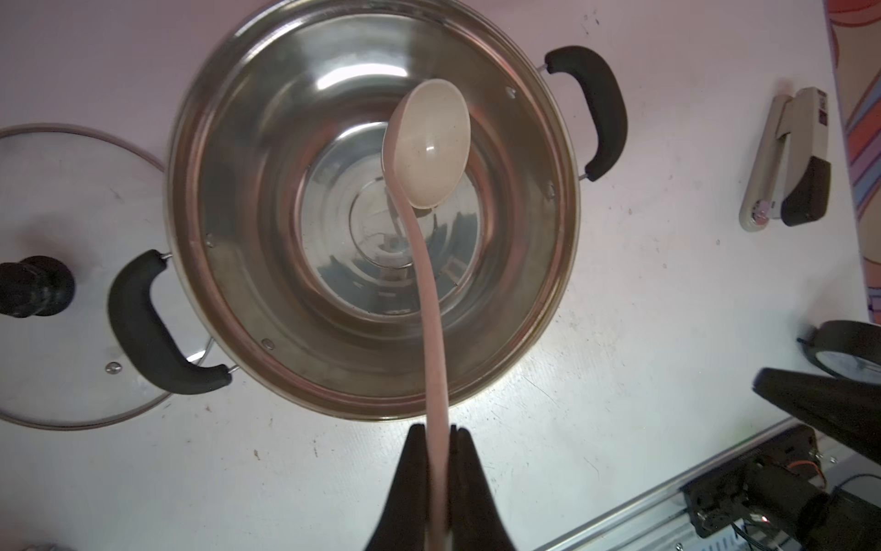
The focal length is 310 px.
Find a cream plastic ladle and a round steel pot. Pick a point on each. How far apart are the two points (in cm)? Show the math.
Cream plastic ladle: at (426, 148), depth ≈ 24.7 cm
Round steel pot: at (229, 238), depth ≈ 21.4 cm
Difference across the image ≈ 15.3 cm
Depth difference = 24.7 − 21.4 = 3.3 cm
Distance = √(difference across the image² + depth difference²) = √(15.3² + 3.3²) = 15.7 cm
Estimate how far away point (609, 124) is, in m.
0.217
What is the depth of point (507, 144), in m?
0.262
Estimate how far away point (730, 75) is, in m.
0.365
